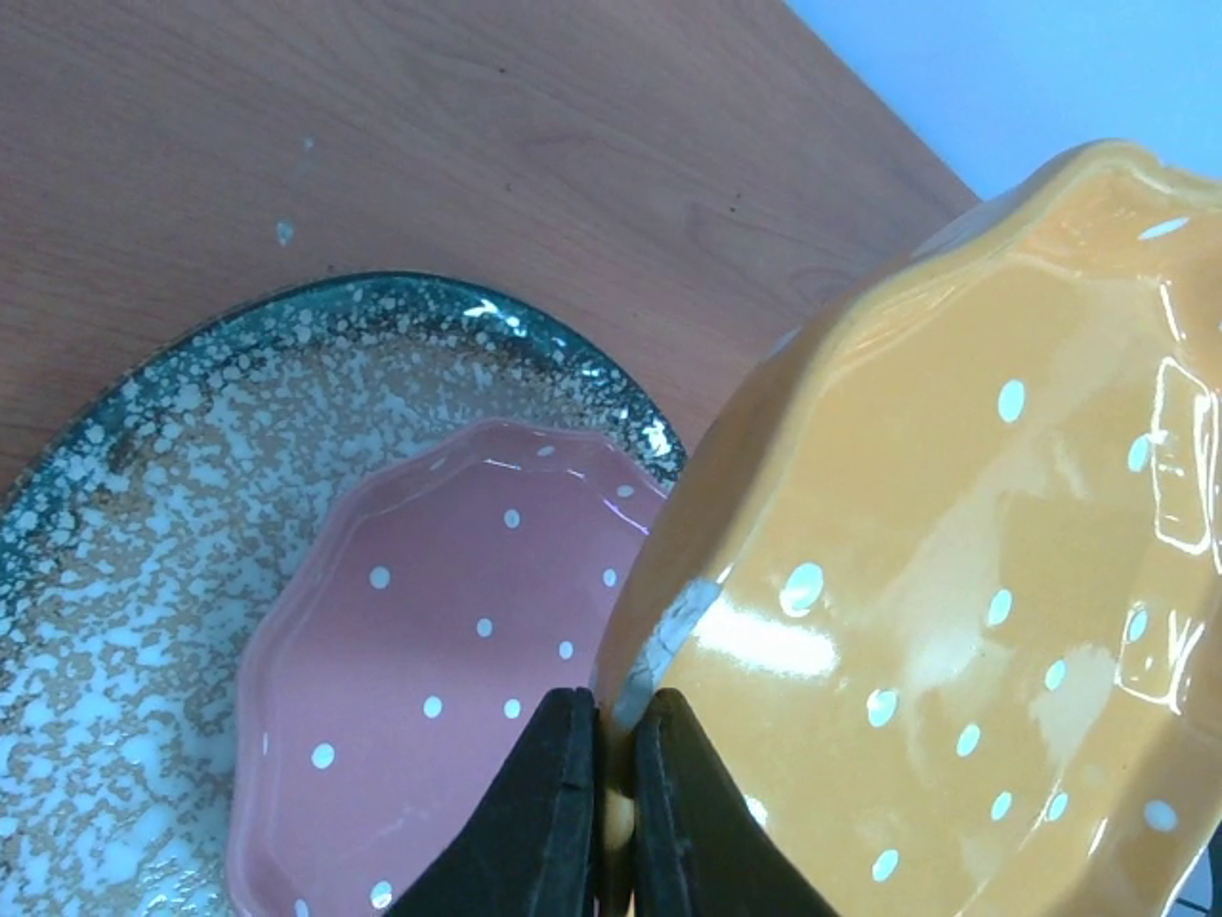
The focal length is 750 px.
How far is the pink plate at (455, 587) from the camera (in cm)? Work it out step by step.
Actual size ~ 16.8 cm
Edge pixels: (228, 864), (597, 436)
Size in the image = sqrt((597 - 228)**2 + (864 - 436)**2) = 565 px
Distance from the camera = focal length * actual size / size in the image = 750 * 16.8 / 565 = 22.3 cm
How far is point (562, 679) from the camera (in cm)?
26.5
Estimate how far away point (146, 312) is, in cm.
20.9
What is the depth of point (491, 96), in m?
0.306
